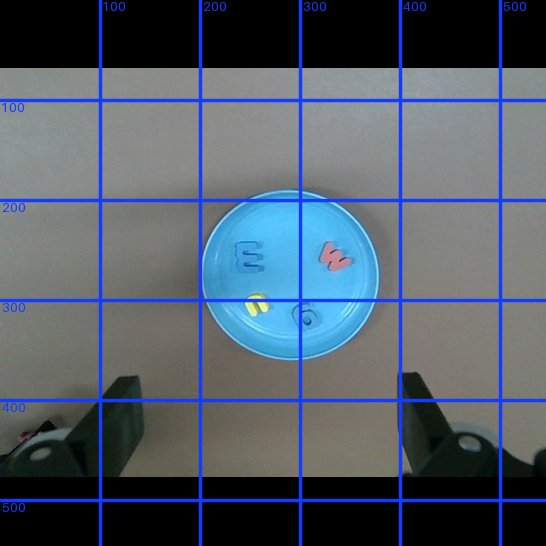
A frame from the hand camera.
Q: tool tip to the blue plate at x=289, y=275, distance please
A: The distance from the fingertips to the blue plate at x=289, y=275 is 339 mm.
